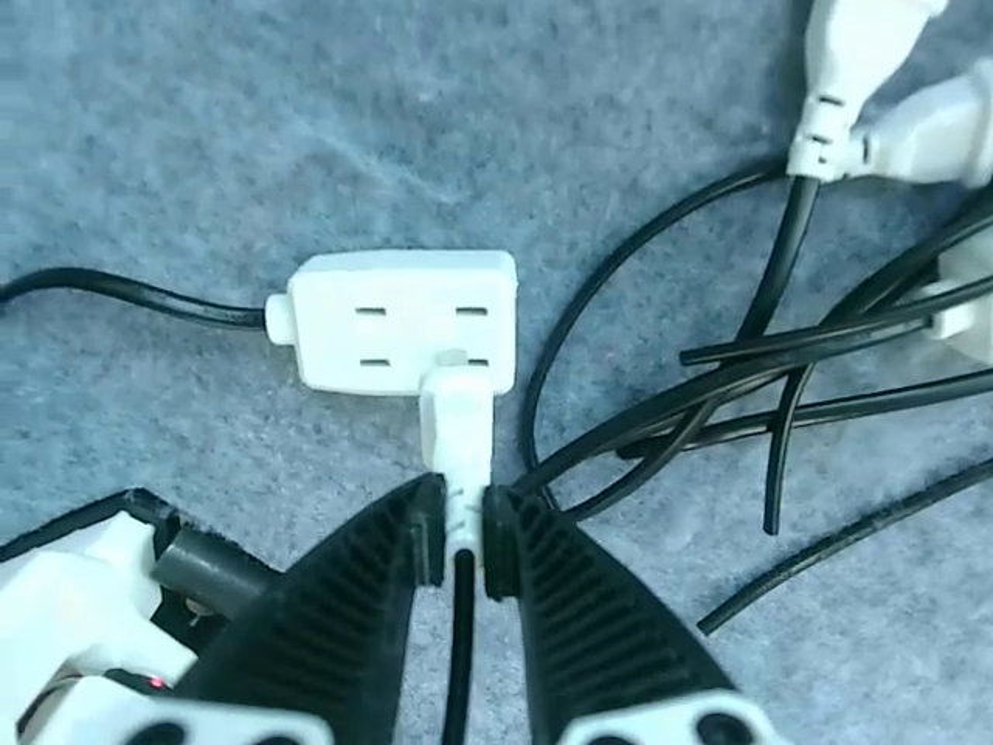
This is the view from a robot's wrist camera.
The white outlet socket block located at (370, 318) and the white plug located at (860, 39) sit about 0.111 m from each other.
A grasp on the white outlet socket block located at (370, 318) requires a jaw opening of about 0.032 m.
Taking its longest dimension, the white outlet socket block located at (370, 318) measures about 0.058 m.
